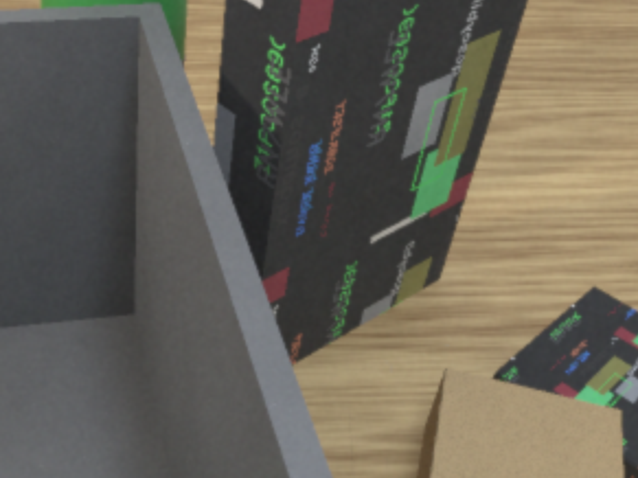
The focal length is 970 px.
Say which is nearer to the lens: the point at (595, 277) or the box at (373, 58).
box at (373, 58)
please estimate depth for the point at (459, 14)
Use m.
0.542
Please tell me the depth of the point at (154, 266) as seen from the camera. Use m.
0.535
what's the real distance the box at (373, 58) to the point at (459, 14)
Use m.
0.064
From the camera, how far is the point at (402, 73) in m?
0.534
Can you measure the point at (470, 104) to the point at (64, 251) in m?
0.261
